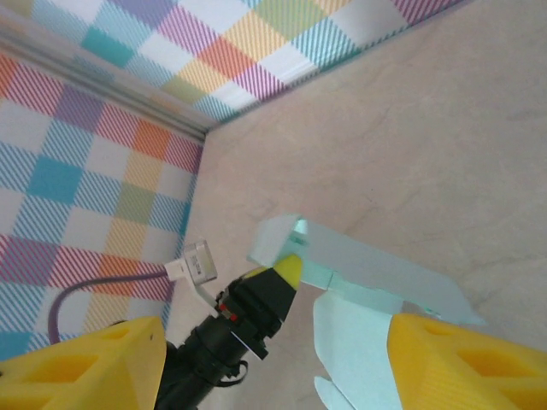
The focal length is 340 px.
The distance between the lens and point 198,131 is 937 millimeters.
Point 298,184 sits 580 millimeters from the camera.
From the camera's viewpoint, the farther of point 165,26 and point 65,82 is point 65,82.
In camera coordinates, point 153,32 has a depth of 622 millimeters.
